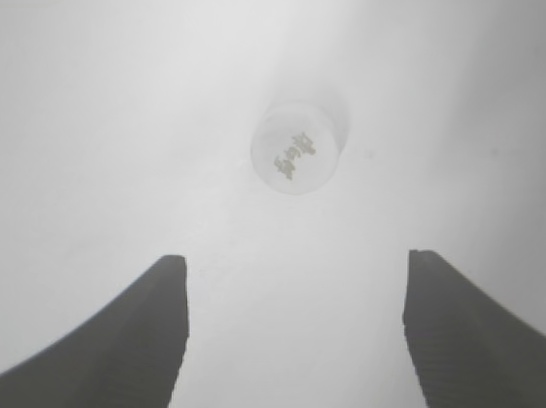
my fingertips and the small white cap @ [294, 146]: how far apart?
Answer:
4.3 centimeters
